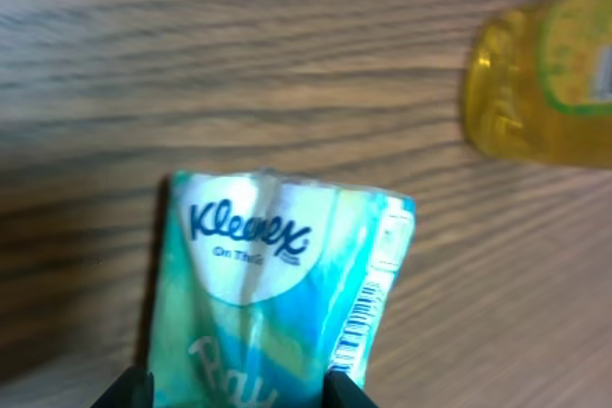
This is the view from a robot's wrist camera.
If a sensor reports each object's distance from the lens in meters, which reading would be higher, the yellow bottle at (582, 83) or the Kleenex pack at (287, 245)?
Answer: the yellow bottle
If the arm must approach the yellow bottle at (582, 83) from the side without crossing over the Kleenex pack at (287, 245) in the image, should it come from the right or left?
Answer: right
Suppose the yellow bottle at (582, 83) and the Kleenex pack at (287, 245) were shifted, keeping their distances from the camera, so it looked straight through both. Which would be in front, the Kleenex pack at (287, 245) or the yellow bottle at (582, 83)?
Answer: the Kleenex pack
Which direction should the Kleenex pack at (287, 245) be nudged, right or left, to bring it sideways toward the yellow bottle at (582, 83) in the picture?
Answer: right
